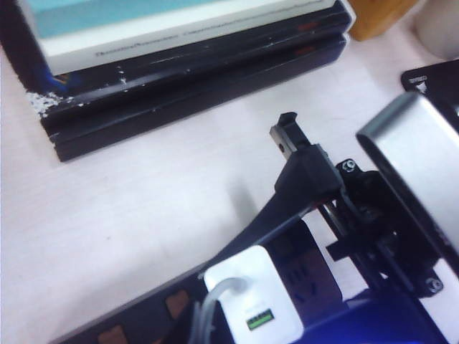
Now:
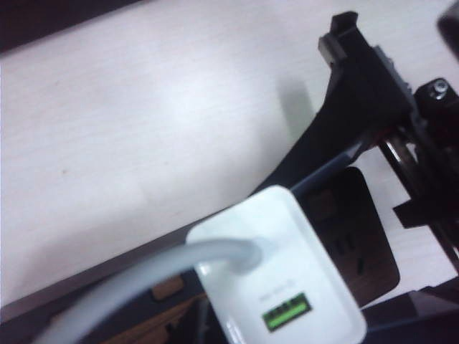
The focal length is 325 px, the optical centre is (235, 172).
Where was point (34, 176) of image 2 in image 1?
[87, 241]
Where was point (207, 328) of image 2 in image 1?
on the gripper
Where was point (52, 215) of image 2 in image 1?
[98, 269]
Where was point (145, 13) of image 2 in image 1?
[164, 132]
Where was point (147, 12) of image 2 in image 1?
[164, 132]
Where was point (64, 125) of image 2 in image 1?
[109, 205]
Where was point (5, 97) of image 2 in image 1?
[70, 187]
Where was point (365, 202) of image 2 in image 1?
[313, 244]
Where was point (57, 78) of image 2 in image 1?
[106, 174]
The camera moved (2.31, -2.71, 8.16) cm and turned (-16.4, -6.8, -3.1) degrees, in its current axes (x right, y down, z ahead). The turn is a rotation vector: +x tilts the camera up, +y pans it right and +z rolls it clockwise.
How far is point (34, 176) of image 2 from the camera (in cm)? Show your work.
Match in image 1: (87, 241)
Lens distortion: small
Without the rotation = (87, 241) rotated by (16.4, 6.8, 3.1) degrees = (133, 139)
Parallax in x = 133 - 34 = 99 px
Pixels from centre = 133 - 235 = -102 px
Depth = (focal length · move right - pixels from centre · move ahead) / parallax = (325 · 2.31 - (-102) · 8.16) / 99 = (750.75 - (-832.32)) / 99 = 1583.07 / 99 = 16.0 cm
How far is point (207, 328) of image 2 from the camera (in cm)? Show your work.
Match in image 1: it moves with the camera, so can't triangulate
Depth by eye ≈ 8.1 cm
